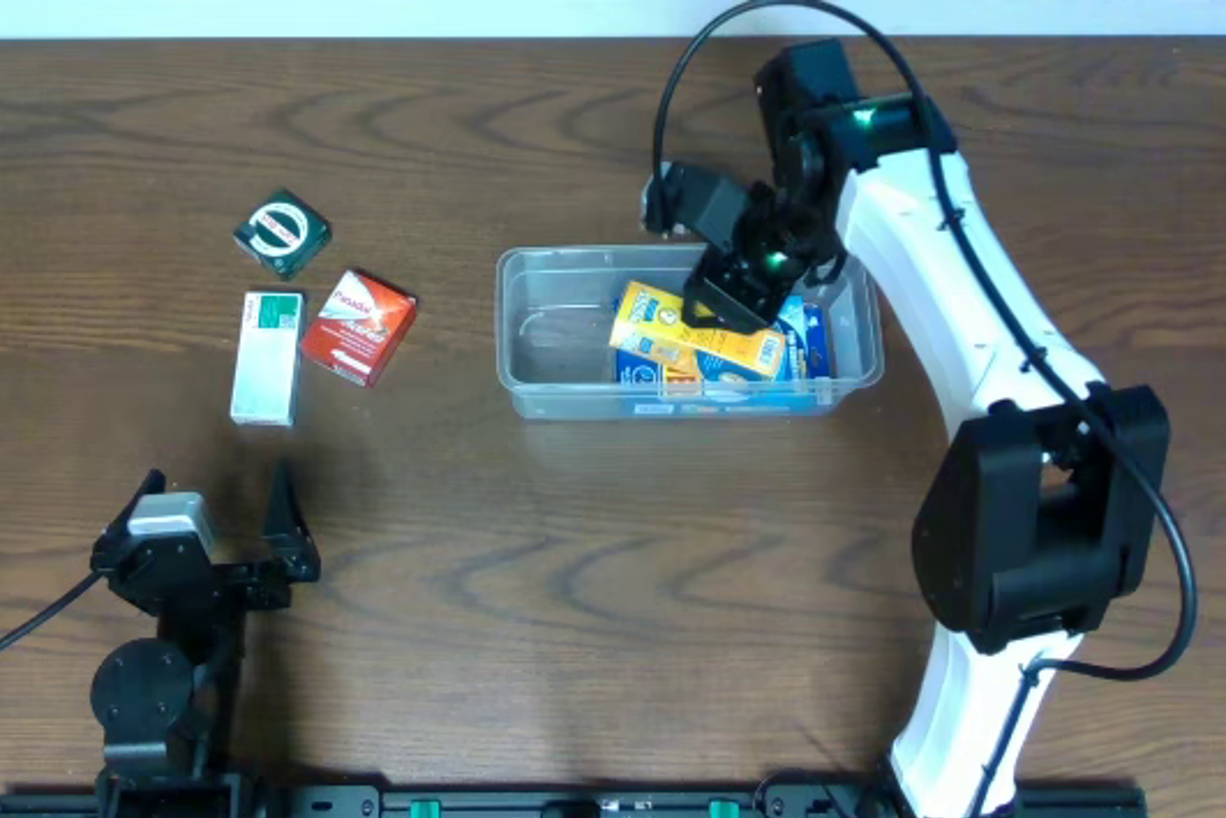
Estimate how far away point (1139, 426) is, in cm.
47.3
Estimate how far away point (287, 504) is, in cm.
71.7
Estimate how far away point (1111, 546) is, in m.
0.500
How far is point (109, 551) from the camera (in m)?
0.703
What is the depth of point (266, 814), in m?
0.711
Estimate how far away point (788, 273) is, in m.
0.746
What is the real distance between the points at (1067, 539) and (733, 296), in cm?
30.8
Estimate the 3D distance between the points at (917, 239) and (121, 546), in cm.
52.8
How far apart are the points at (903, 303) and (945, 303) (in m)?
0.039
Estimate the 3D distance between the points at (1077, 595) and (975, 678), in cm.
7.8
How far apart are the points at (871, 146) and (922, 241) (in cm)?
7.4
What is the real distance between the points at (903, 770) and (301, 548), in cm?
42.0
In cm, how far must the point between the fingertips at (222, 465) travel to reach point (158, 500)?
5.3
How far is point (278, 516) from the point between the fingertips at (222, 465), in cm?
8.1
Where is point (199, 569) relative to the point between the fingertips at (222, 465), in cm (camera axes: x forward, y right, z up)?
-6.4, 0.2, -6.6
